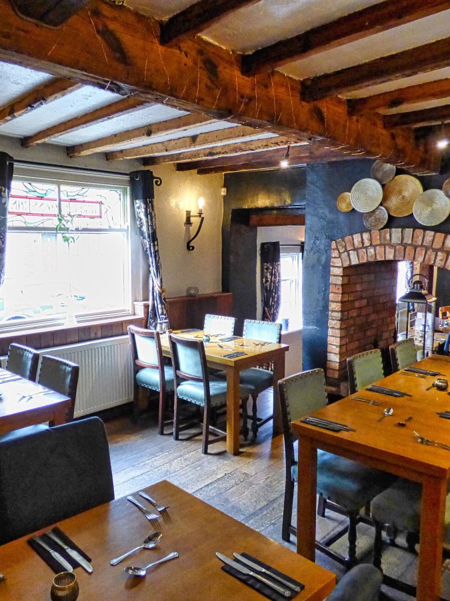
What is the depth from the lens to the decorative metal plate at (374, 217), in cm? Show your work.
Edges: (364, 224), (388, 212)
Physical span across the line of sight ≈ 22.1 cm
Span in pixels = √((388 − 364)² + (224 − 212)²) = 27 px
Focal length ≈ 460 px
Depth = focal length × physical span / span in pixels = 460 × 22.1 / 27 = 376.5 cm
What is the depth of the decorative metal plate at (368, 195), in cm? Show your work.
Edges: (366, 178), (366, 213)
Physical span across the line of sight ≈ 30.0 cm
Span in pixels = 213 − 178 = 35 px
Depth = focal length × physical span / span in pixels = 460 × 30.0 / 35 = 394.3 cm
